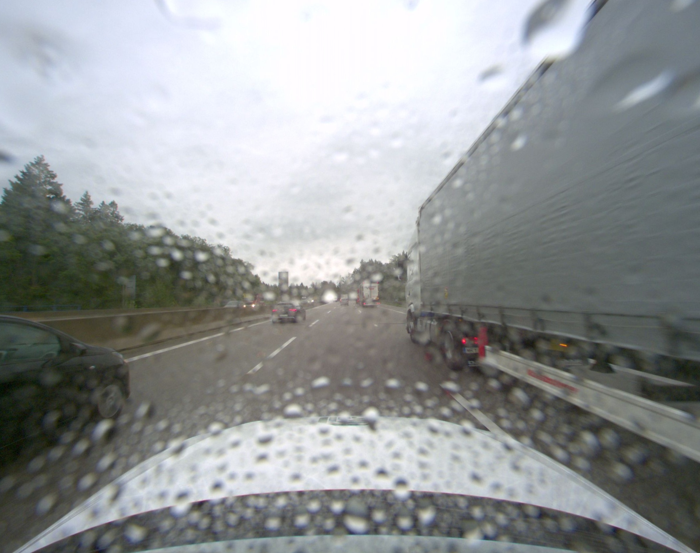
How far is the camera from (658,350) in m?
2.12

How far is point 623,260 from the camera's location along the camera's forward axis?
2.40 m

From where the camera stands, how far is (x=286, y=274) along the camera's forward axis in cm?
3929

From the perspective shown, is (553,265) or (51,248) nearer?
(553,265)

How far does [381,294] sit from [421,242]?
41380mm

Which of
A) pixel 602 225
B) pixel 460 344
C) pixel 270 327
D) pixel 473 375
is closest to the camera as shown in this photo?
pixel 602 225

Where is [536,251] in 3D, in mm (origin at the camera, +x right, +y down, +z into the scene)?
(2053, -266, 3636)

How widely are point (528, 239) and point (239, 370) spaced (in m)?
5.86

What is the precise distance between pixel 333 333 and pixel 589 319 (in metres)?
11.9

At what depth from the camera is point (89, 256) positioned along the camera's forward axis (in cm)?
5717

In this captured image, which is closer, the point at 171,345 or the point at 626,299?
the point at 626,299

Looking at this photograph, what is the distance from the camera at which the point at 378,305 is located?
50.4 m

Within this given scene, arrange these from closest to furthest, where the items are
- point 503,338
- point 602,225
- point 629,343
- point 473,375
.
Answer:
point 629,343
point 602,225
point 503,338
point 473,375

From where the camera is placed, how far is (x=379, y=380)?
18.9 feet

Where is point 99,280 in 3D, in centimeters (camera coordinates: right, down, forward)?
(-4620, 84, 5759)

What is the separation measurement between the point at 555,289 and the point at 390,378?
335 centimetres

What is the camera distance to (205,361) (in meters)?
7.52

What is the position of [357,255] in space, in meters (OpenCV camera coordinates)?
(1.14, -3.12, 50.55)

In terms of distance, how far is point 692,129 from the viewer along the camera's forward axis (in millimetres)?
2083

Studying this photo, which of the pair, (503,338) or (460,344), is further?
(460,344)

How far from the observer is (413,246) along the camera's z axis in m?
10.2

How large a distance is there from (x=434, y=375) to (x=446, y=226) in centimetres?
308

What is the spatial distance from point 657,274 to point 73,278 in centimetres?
7353
